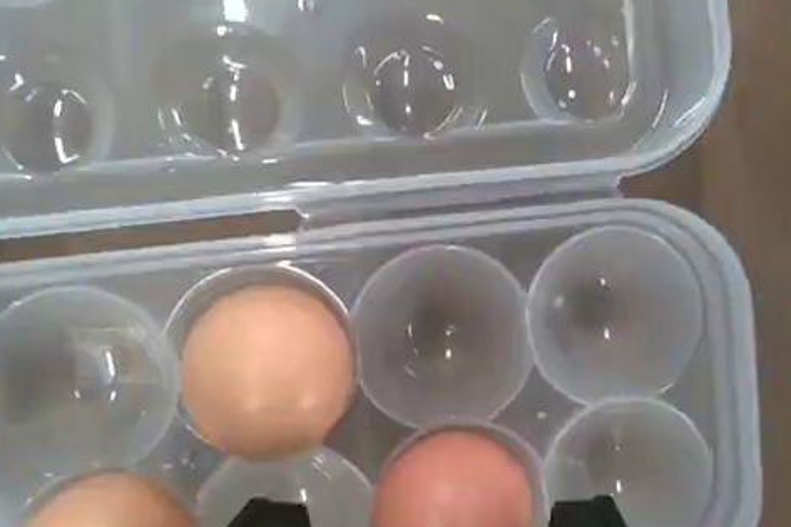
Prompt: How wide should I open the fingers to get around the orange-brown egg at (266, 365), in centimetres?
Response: 4.2

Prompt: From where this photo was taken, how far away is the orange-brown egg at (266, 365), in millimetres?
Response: 147

